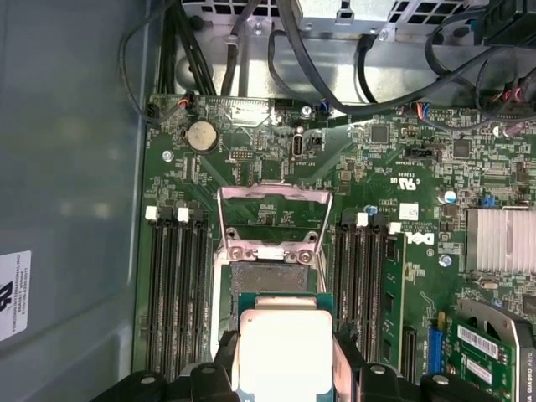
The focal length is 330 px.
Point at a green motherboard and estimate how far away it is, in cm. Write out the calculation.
Location: (388, 167)
Endpoints: (140, 235), (465, 247)
Apparent span = sqrt((465 - 140)**2 + (247 - 235)**2) = 325 px
True span ~ 22.5 cm
Depth = focal length * true span / apparent span = 330 * 22.5 / 325 = 22.8 cm
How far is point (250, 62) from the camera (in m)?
0.248
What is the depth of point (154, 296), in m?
0.223
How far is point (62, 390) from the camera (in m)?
0.152
